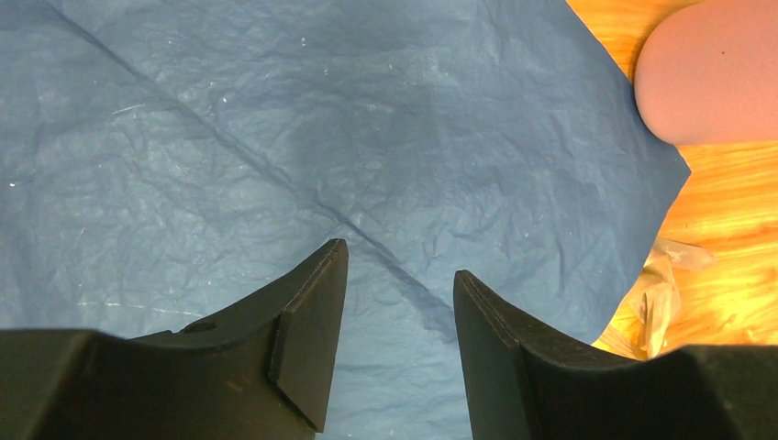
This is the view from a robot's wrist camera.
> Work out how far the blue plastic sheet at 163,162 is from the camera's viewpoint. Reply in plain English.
Looks like 27.0 centimeters.
